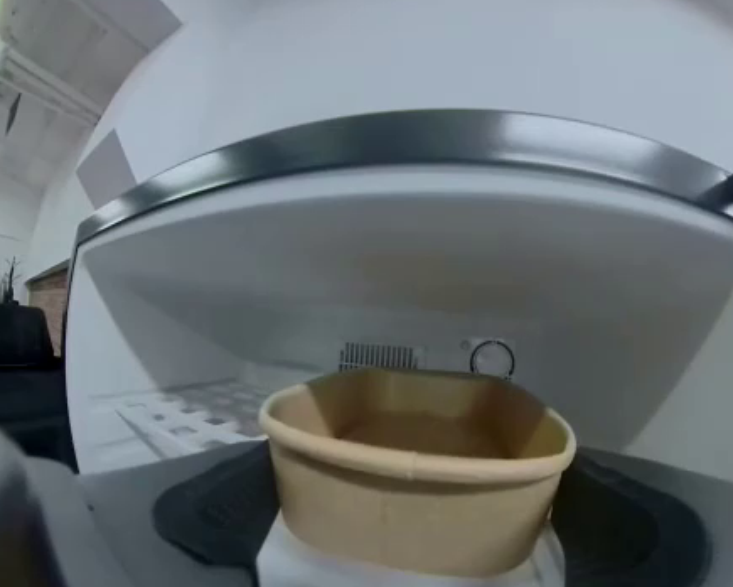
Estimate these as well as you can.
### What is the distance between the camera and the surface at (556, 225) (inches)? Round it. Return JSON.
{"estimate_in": 2}

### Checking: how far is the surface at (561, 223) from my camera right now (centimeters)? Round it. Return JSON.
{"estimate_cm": 6}

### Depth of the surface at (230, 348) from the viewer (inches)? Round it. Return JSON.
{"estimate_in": 12}

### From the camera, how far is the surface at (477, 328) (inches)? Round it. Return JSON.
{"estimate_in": 9}

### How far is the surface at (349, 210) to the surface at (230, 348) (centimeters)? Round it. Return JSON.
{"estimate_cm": 29}

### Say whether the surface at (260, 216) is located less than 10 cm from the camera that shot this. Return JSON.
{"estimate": true}

